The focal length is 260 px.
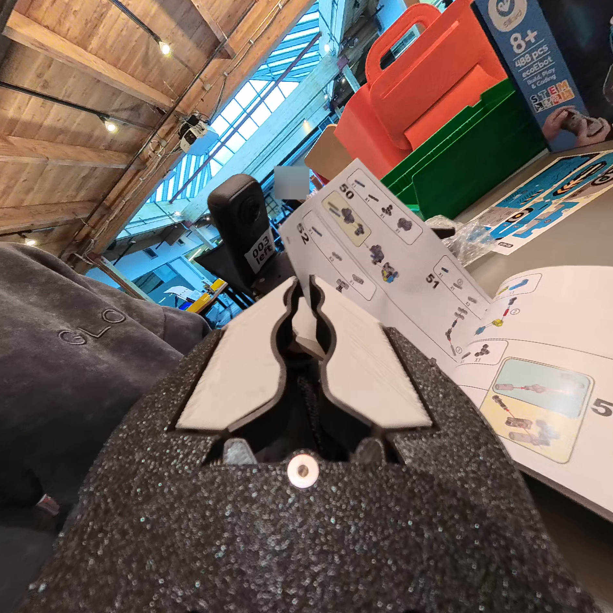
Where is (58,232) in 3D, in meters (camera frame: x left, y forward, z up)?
(4.345, 4.583, 1.293)

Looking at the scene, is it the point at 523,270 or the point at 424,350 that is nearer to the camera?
the point at 424,350

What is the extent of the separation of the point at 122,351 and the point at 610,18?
577 millimetres

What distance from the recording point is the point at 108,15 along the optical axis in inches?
105.40

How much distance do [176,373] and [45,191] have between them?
5.511m

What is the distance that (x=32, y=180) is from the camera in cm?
345.4

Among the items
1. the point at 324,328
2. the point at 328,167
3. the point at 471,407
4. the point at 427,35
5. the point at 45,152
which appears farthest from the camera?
the point at 45,152

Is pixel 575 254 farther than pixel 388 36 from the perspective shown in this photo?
No

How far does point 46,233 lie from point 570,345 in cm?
630.8

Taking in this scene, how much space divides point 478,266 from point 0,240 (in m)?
5.691

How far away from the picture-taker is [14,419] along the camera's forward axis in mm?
194

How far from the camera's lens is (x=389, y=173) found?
575 mm

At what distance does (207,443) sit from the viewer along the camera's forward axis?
0.199 feet

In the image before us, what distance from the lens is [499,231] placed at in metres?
0.323

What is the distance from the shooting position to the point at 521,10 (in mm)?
280

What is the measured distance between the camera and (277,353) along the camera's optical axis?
85mm

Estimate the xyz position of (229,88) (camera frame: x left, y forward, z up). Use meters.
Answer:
(1.258, 4.283, 3.599)
